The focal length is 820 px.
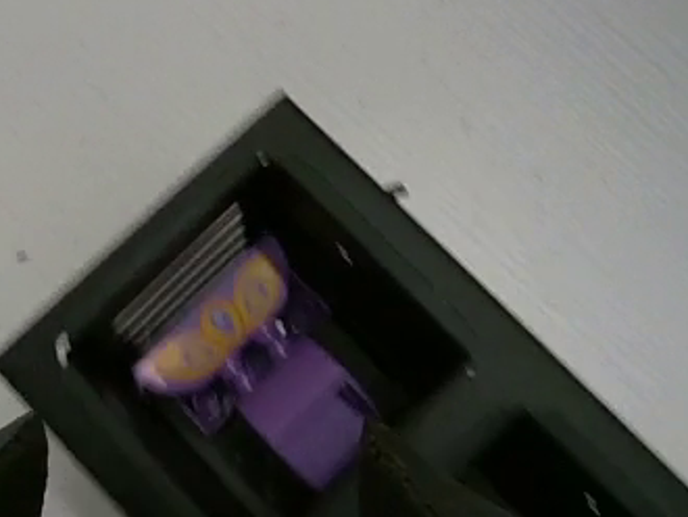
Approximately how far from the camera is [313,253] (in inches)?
10.08

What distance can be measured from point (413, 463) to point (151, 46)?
293 millimetres

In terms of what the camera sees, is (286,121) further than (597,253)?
No

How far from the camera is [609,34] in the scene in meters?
0.382

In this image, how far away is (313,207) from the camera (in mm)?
223

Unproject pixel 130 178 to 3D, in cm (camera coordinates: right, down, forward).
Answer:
(-9.3, -3.5, 35.2)

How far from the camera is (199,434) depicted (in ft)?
0.985

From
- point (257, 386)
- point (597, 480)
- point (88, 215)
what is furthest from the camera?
point (88, 215)

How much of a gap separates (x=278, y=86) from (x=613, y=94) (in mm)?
144

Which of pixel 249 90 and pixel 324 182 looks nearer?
pixel 324 182

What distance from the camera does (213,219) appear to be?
0.226 m

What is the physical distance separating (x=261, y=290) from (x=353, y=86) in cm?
14.0

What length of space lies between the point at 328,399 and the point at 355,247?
5.3cm

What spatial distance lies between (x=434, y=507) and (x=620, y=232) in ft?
0.928

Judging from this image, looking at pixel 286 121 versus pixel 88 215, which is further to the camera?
pixel 88 215

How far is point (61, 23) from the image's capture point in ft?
1.206

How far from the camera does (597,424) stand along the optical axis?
0.210 m

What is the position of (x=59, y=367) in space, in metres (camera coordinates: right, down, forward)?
(-0.073, 0.028, 0.202)

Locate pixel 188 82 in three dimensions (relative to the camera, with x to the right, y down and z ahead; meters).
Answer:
(-0.069, -0.077, 0.364)

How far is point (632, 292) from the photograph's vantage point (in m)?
0.354

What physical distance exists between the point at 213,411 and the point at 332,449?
2.55 inches

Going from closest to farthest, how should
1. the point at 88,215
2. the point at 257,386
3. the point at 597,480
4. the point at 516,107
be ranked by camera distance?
the point at 597,480 < the point at 257,386 < the point at 88,215 < the point at 516,107

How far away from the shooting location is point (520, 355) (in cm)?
21.2
